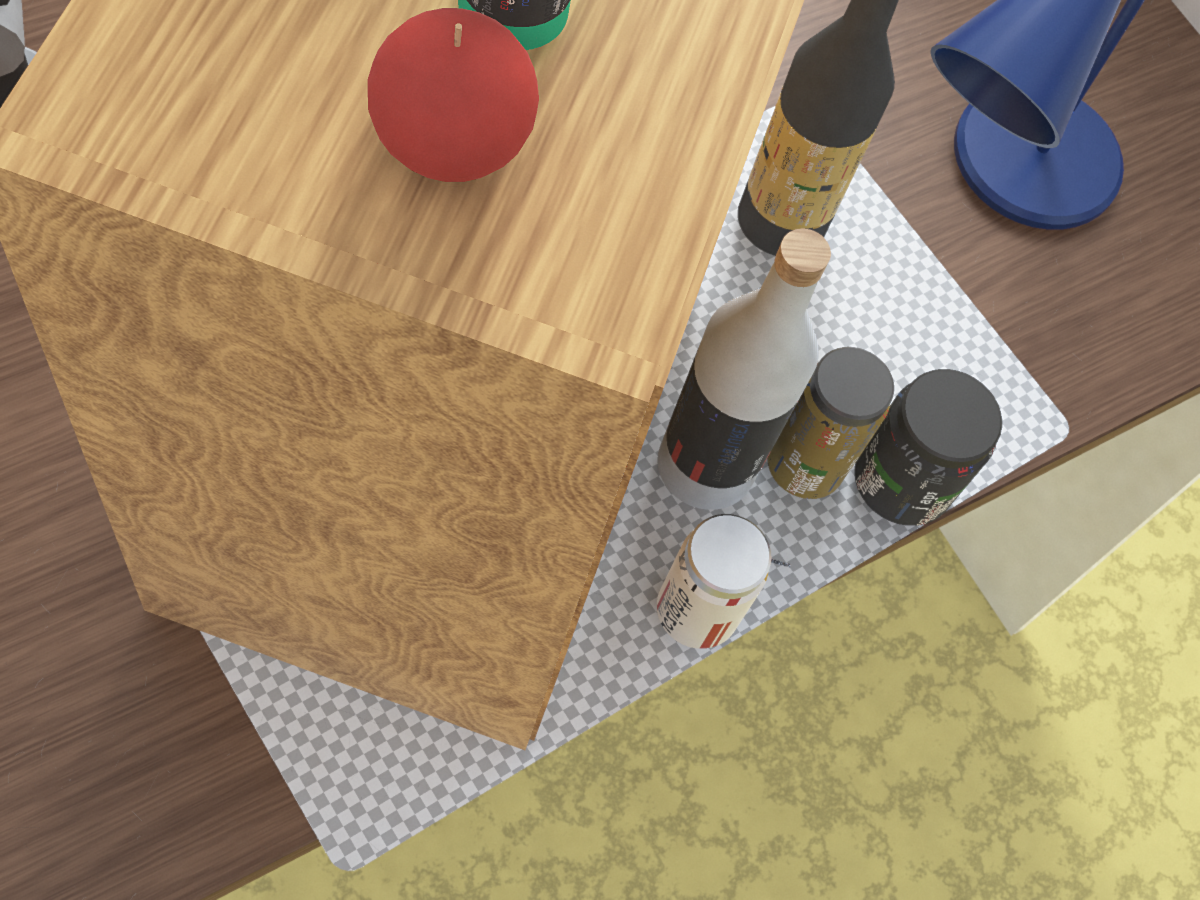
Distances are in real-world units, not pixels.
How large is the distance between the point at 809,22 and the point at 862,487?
0.458 meters

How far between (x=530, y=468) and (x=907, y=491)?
51.6 centimetres

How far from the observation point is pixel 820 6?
1.397 meters

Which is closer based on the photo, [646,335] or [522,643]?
[646,335]

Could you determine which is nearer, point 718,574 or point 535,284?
point 535,284

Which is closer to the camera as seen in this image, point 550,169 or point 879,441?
point 550,169

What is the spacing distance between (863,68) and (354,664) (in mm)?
535

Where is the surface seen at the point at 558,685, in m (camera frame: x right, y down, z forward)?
(-0.029, 0.165, 1.097)

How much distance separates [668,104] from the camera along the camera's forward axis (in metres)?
0.662

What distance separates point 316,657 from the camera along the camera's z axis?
104.4 centimetres

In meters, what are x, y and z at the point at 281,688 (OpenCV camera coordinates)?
(-0.218, 0.163, 1.070)

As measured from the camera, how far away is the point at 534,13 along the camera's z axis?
64.3 cm

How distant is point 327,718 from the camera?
1.066 meters

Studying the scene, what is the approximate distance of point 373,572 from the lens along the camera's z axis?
2.835 ft

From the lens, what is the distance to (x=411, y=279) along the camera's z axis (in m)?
0.608

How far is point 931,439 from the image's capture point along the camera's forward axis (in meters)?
1.087

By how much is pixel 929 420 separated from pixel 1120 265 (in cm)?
33.6

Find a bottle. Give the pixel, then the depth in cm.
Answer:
(745,381), 99.8 cm
